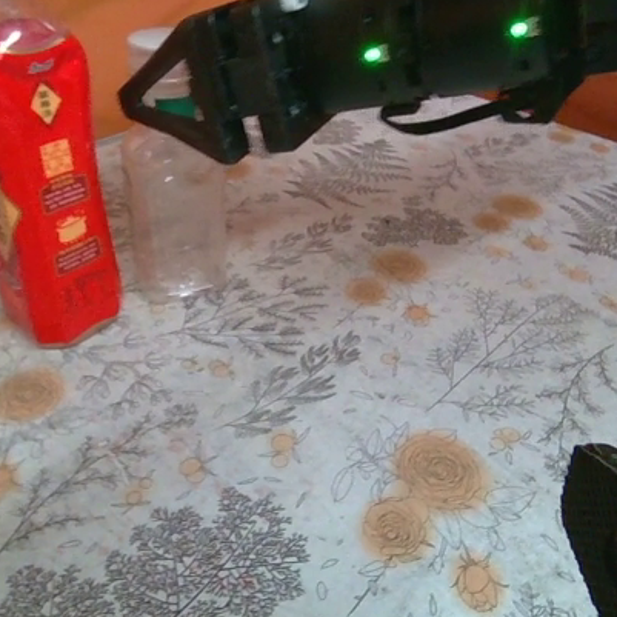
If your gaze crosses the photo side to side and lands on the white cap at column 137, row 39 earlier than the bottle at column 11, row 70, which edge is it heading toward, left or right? left
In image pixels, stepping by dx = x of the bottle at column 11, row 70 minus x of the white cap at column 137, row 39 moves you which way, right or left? left
